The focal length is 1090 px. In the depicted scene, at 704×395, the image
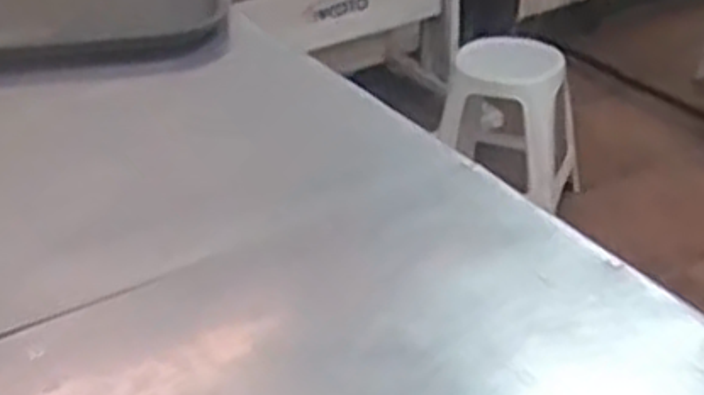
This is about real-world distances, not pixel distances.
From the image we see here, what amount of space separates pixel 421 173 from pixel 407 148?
3.6cm

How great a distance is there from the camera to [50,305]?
704 millimetres

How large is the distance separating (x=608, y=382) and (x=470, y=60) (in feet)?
7.680

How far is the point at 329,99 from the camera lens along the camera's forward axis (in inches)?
37.42

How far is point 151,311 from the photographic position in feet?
2.317

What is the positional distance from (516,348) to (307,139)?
0.325 meters

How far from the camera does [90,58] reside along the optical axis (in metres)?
1.048

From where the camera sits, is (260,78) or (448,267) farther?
(260,78)

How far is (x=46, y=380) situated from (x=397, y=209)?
0.956 ft

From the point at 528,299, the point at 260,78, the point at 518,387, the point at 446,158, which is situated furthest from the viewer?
the point at 260,78

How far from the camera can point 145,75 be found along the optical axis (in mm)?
1027

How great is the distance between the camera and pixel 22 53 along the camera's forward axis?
1.066 m

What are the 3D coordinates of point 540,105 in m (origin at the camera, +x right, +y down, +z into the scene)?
(0.483, -0.237, 2.851)

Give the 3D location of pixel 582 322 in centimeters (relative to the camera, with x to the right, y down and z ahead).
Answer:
(13.8, 7.5, 67.4)

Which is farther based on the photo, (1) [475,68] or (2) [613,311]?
(1) [475,68]

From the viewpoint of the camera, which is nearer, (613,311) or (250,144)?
(613,311)

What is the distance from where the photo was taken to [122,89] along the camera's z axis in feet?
3.306

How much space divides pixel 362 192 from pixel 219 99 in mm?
204

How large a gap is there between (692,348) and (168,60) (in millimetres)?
587

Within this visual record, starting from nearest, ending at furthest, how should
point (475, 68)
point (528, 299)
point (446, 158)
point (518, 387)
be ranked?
point (518, 387) → point (528, 299) → point (446, 158) → point (475, 68)

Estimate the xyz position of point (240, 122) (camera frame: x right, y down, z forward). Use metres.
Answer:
(-0.098, -0.065, 0.949)

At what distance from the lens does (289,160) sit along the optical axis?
90.5 centimetres

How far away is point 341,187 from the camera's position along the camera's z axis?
2.811 ft
